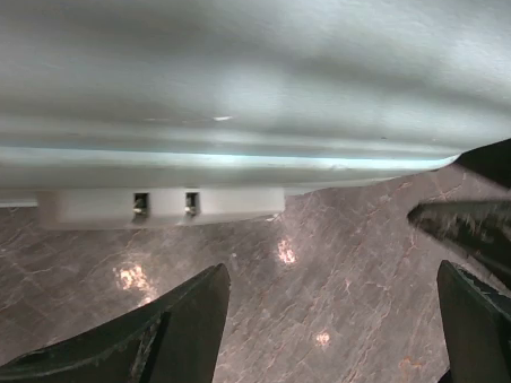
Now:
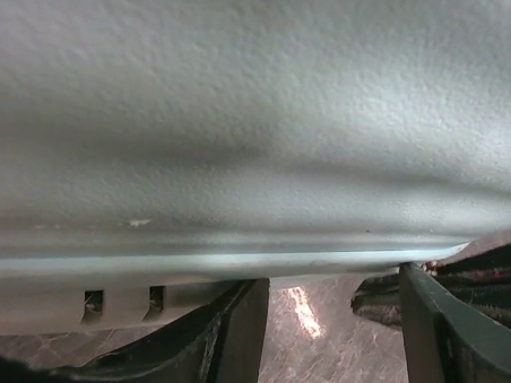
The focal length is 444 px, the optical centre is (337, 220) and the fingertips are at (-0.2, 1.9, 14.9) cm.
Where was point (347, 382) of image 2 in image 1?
[318, 325]
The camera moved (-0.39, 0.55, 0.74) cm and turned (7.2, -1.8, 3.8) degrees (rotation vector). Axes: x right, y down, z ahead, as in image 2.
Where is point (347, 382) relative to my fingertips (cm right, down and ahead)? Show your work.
In image 1: (318, 325)
Lens distortion: small
Without the rotation = (318, 325) rotated by (-7.2, 1.8, -3.8) degrees = (341, 387)
Parallax in x = 341 - 347 = -6 px, too small to triangulate
Depth by eye: about 28.6 cm
Right of the camera = (x - centre x) * depth / focal length = (347 - 337) * 28.6 / 444 = 0.6 cm
Down from the camera = (y - centre y) * depth / focal length = (382 - 220) * 28.6 / 444 = 10.4 cm
From the fingertips = (right, down, depth) - fingertips = (0.6, 10.4, 28.6) - (-0.2, 1.9, 14.9) = (0.8, 8.5, 13.7) cm
Would closing now pinch that exact spot? no
